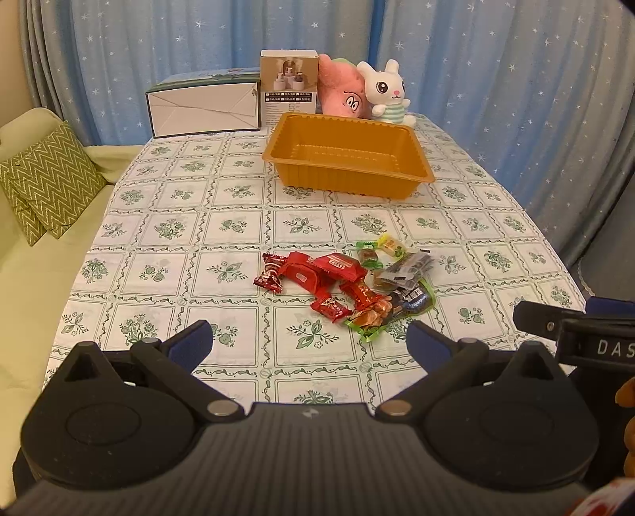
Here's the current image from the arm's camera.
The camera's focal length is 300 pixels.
Q1. Of pixel (438,314) and pixel (454,73), which has the smaller depth?
A1. pixel (438,314)

Q2. Which object, pixel (456,124) or pixel (143,174), has more distance to the camera?
A2. pixel (456,124)

Q3. Which is nearer to the camera, would you say: pixel (83,191) or pixel (232,233)?
A3. pixel (232,233)

Q4. Give the depth of pixel (267,226) relative to the camera. Answer in centimeters.
A4. 42.0 cm

Q5. So how far is pixel (454,73) from pixel (438,314)? Answer in centimeters.
A5. 84.1 cm

Q6. Estimate how far pixel (83,191) lies from pixel (143,174) in the physical scene. Answer in centimeters.
A6. 73.1 cm

